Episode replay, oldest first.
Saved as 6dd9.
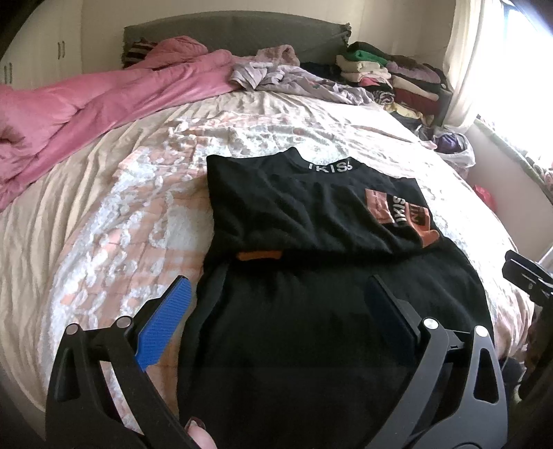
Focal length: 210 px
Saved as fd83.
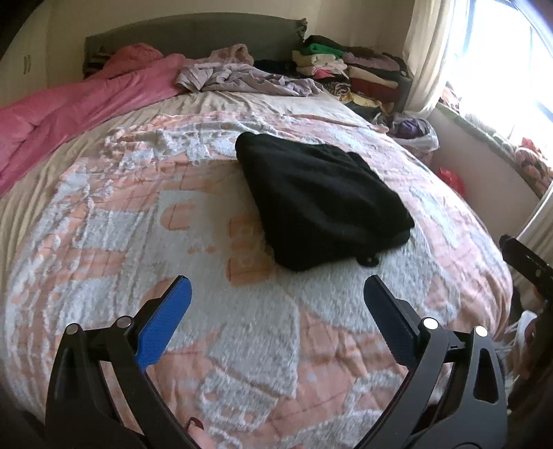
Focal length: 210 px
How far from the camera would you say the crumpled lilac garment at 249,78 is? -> Approximately 80.5 centimetres.
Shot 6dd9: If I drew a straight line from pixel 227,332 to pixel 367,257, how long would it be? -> Approximately 17.6 centimetres.
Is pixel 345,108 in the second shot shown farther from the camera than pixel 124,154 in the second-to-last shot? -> Yes.
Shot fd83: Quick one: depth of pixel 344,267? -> Approximately 23.2 centimetres.
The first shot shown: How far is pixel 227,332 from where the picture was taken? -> Approximately 15.6 centimetres.
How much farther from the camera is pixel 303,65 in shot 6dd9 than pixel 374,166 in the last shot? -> 100.5 centimetres.
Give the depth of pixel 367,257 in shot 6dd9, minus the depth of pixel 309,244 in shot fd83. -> 3.5 centimetres.
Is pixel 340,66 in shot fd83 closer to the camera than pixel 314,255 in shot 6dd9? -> No.
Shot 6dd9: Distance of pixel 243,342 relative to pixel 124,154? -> Approximately 47.3 centimetres.
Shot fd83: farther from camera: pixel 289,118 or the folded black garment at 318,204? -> Pixel 289,118.
